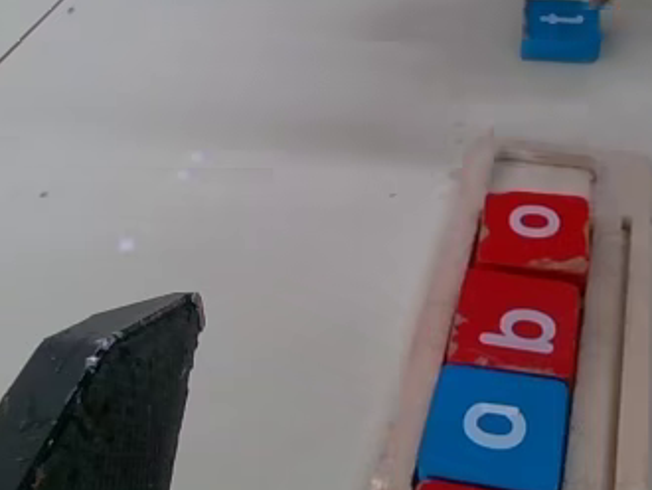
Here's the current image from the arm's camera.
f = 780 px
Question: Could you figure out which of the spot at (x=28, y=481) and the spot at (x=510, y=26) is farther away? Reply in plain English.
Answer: The spot at (x=510, y=26) is the farther one.

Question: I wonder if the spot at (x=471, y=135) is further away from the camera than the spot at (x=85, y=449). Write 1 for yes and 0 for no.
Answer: 1

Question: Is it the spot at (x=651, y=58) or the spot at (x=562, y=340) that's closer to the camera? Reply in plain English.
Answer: Pretty sure it's the spot at (x=562, y=340).

